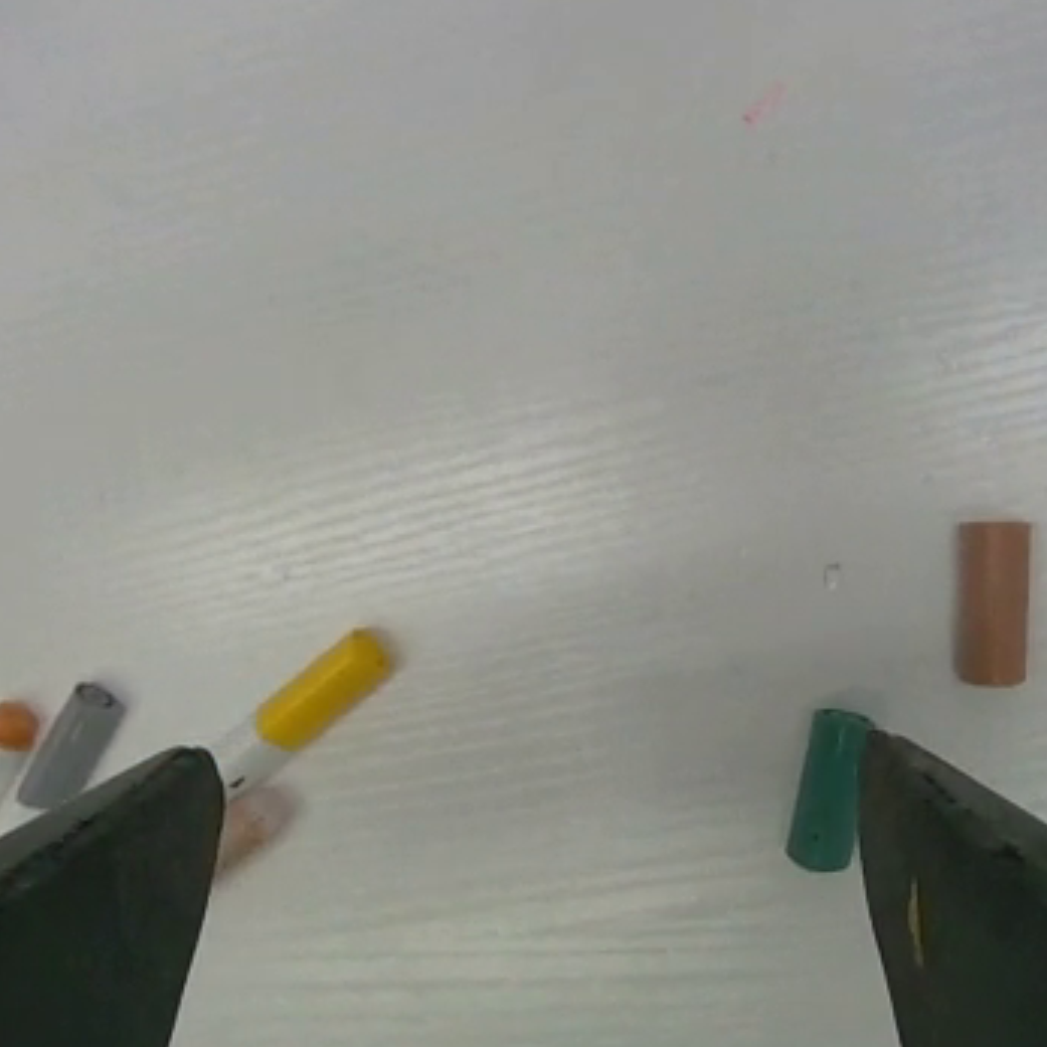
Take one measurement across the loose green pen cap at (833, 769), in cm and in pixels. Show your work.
Physical span: about 3.1 cm
Edges: (817, 869), (843, 711)
Span in pixels = sqrt((843 - 817)^2 + (869 - 711)^2) = 160 px
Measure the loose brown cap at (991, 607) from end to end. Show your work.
Physical span: about 3.1 cm
Edges: (989, 686), (994, 521)
Span in pixels = sqrt((994 - 989)^2 + (686 - 521)^2) = 165 px
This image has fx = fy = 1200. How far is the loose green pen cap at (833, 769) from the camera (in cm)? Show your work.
Distance from the camera = focal length * physical span / span in pixels = 1200 * 3.1 / 160 = 23.2 cm
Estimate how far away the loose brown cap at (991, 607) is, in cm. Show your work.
Distance from the camera = focal length * physical span / span in pixels = 1200 * 3.1 / 165 = 22.5 cm
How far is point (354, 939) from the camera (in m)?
0.268
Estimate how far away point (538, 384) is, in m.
0.245
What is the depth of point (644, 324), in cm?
23.9
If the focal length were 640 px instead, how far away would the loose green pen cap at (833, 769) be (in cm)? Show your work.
Distance from the camera = focal length * physical span / span in pixels = 640 * 3.1 / 160 = 12.4 cm
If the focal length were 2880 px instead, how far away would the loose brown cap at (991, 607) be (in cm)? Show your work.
Distance from the camera = focal length * physical span / span in pixels = 2880 * 3.1 / 165 = 54.1 cm
